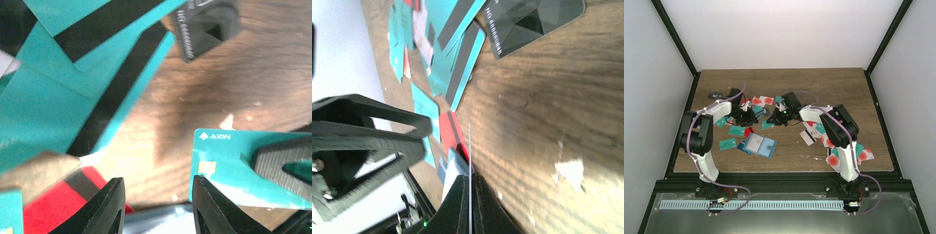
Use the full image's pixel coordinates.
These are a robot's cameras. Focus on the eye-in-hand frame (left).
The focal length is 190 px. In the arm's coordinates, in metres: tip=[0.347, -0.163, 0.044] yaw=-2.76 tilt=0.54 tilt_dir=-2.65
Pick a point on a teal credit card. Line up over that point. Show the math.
Teal credit card: at (229, 163)
Where the gripper would land: (130, 155)
Gap right in the image ≈ 0.051 m
Gap up in the image ≈ -0.003 m
Image right, in the arm's axes = (cos(yaw), sin(yaw)) = (cos(-2.76), sin(-2.76)) = (-0.928, -0.372)
Image up, in the arm's axes = (-sin(yaw), cos(yaw)) = (0.372, -0.928)
Move = gap right × image right + gap up × image up = 0.051 × (-0.928, -0.372) + (-0.003) × (0.372, -0.928) = (-0.048, -0.016) m
Goal = tip + move = (0.347, -0.163) + (-0.048, -0.016) = (0.299, -0.179) m
Distance to move = √((-0.048)² + (-0.016)²) = 0.051 m
Already lined up (within 0.02 m)? 0.051 ≥ 0.02, so no
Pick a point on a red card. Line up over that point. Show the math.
Red card: at (73, 197)
Where the gripper would land: (130, 155)
Gap right in the image ≈ -0.037 m
Gap up in the image ≈ -0.017 m
Image right, in the arm's axes = (cos(yaw), sin(yaw)) = (cos(-2.76), sin(-2.76)) = (-0.928, -0.372)
Image up, in the arm's axes = (-sin(yaw), cos(yaw)) = (0.372, -0.928)
Move = gap right × image right + gap up × image up = -0.037 × (-0.928, -0.372) + (-0.017) × (0.372, -0.928) = (0.028, 0.030) m
Goal = tip + move = (0.347, -0.163) + (0.028, 0.030) = (0.375, -0.133) m
Distance to move = √(0.028² + 0.030²) = 0.041 m
Already lined up (within 0.02 m)? 0.041 ≥ 0.02, so no
